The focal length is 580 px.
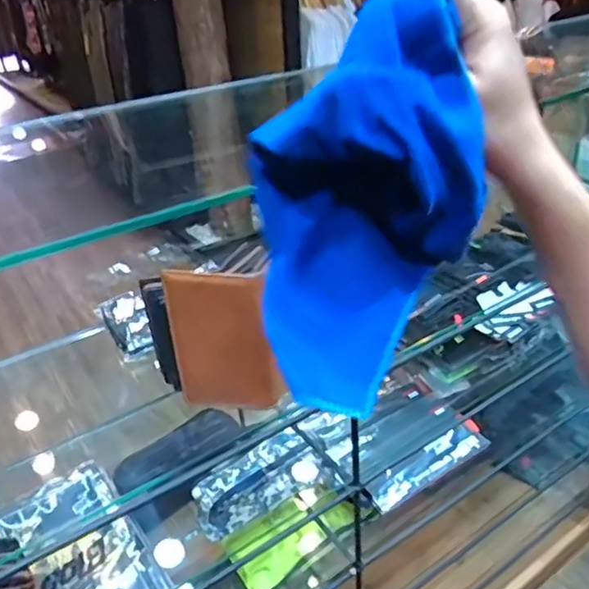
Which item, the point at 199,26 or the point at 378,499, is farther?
the point at 199,26

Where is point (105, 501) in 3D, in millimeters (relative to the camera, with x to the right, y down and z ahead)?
(-285, 312, 873)

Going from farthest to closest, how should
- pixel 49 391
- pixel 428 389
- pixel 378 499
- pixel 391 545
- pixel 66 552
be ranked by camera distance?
pixel 49 391
pixel 391 545
pixel 428 389
pixel 378 499
pixel 66 552

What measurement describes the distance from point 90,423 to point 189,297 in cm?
157.3

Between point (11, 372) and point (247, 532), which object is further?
point (11, 372)

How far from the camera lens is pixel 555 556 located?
137.6 centimetres

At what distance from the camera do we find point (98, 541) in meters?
0.811

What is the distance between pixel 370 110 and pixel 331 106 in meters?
0.026

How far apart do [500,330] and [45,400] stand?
1639 mm

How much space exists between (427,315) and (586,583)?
2.709ft

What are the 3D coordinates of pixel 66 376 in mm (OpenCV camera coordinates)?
(-847, 302, 2139)

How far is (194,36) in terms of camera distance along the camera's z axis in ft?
7.949

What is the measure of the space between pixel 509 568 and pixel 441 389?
52.5 cm

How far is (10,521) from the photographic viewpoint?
33.88 inches

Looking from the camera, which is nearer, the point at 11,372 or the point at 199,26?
the point at 11,372

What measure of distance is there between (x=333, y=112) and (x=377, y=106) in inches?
1.17

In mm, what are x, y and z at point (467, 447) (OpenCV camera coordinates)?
(307, 271, 1033)

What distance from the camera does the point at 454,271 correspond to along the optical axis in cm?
109.7

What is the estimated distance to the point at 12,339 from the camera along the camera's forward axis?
2.423 metres

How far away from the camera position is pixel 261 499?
91.6 cm

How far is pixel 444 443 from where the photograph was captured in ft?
3.382

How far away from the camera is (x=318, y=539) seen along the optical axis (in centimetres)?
102.1

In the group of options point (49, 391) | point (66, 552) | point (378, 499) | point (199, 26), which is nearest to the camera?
point (66, 552)
